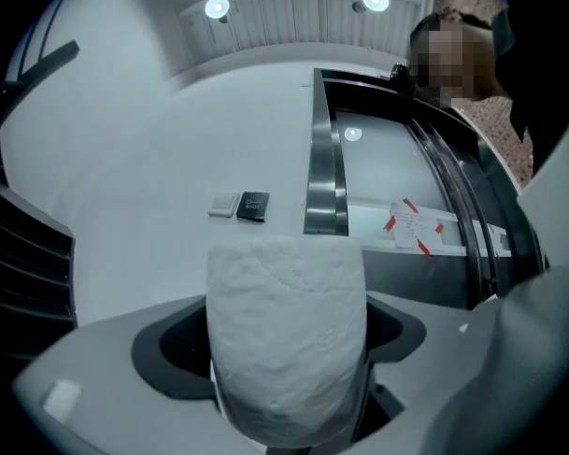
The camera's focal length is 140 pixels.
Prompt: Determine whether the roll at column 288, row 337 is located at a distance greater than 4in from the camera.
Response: no

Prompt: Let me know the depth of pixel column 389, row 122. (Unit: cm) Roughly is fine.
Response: Somewhere near 84cm.

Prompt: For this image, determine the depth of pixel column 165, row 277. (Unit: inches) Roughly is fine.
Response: I'd say 14in.

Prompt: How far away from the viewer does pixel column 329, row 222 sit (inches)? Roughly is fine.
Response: Looks like 13in.

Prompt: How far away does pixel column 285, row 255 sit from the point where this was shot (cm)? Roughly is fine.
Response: It's 8cm away.

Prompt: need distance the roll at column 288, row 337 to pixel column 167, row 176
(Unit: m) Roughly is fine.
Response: It's about 0.78m.

